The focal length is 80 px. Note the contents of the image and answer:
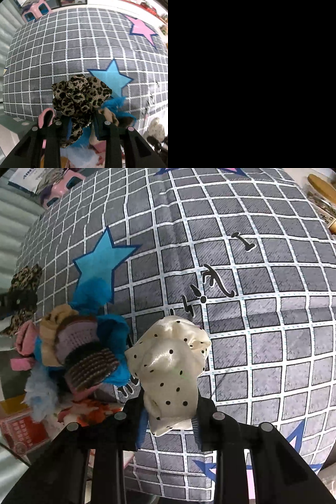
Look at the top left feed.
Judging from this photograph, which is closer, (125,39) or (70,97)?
(70,97)

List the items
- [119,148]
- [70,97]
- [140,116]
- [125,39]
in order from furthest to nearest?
[125,39] > [140,116] > [70,97] > [119,148]

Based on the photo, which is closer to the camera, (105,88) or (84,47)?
(105,88)

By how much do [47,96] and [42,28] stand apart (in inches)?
9.96

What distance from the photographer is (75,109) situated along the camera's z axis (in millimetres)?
87

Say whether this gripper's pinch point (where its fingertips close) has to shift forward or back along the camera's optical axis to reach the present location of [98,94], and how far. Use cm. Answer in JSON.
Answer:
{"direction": "back", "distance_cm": 3.0}

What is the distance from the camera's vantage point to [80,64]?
19.3cm

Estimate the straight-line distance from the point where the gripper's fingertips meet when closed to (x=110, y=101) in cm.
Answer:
8.5

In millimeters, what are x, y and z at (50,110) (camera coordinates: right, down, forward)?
(-79, 62, 167)

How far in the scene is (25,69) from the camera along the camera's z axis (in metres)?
0.197

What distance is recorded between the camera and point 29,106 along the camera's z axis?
183mm

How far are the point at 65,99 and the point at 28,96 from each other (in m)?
0.170

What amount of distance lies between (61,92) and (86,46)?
0.517 feet

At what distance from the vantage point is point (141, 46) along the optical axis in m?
0.197

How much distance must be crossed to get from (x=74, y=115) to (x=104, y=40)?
0.212 meters

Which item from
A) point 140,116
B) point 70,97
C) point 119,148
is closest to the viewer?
point 119,148

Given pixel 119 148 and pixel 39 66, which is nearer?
pixel 119 148

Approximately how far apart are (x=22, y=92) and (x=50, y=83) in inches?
4.09

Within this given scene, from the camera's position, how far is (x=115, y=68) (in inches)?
7.51

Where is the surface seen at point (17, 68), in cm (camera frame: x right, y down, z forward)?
(-22.9, -5.7, 19.9)

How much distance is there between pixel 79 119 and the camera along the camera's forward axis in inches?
3.42

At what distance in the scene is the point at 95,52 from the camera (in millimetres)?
196

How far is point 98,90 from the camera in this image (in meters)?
0.101

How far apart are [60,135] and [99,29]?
10.87 inches

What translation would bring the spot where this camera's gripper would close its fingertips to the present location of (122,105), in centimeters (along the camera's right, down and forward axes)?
(10.2, 1.2, 5.1)

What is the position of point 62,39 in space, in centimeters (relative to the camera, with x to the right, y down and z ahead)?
(-6.3, -13.3, 20.5)

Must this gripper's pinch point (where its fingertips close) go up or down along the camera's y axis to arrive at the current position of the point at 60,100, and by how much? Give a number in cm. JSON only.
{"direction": "up", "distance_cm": 2.2}
